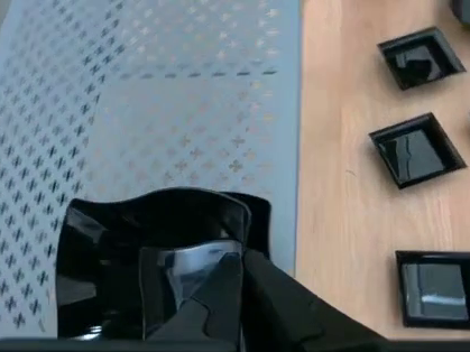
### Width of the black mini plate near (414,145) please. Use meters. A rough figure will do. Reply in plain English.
I'd say 0.06 metres.

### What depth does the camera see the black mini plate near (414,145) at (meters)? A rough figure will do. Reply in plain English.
Roughly 0.34 metres.

